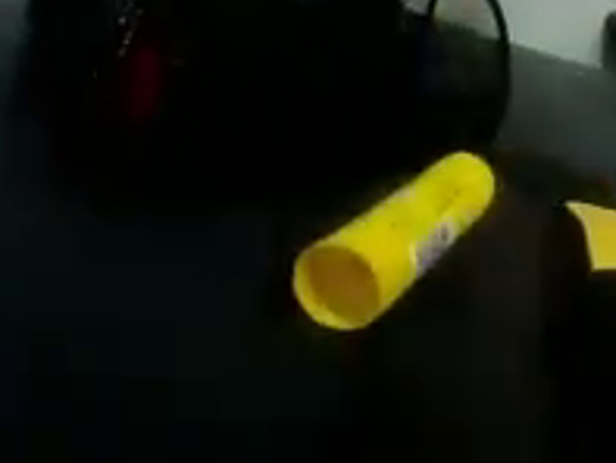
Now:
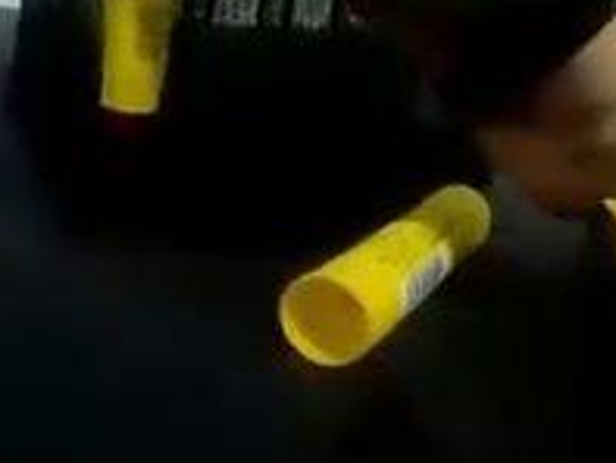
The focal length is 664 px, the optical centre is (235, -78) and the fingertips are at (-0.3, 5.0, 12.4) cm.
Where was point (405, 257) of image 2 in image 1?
[414, 224]
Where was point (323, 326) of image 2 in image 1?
[335, 292]
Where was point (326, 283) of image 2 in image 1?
[338, 249]
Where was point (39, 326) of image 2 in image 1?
[61, 297]
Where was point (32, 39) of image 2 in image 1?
[47, 9]
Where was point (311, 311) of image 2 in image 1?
[323, 277]
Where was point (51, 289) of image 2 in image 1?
[72, 259]
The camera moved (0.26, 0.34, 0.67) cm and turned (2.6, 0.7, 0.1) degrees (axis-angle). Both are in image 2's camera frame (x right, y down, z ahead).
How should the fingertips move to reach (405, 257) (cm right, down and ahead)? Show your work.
Match in image 1: (414, 224)
Lens distortion: too large to triangulate
Depth by eye ≈ 17.7 cm
Right of the camera ≈ 5.1 cm
Down from the camera ≈ 10.1 cm
From the fingertips = (right, down, depth) - fingertips = (5.1, 10.1, 17.7) - (-0.3, 5.0, 12.4) = (5.4, 5.1, 5.3) cm
Between the fingers? no
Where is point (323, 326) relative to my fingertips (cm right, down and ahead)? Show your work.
Match in image 1: (335, 292)
Lens distortion: too large to triangulate
Depth by eye ≈ 15.5 cm
Right of the camera ≈ 2.4 cm
Down from the camera ≈ 11.0 cm
From the fingertips = (right, down, depth) - fingertips = (2.4, 11.0, 15.5) - (-0.3, 5.0, 12.4) = (2.7, 6.0, 3.1) cm
Between the fingers? no
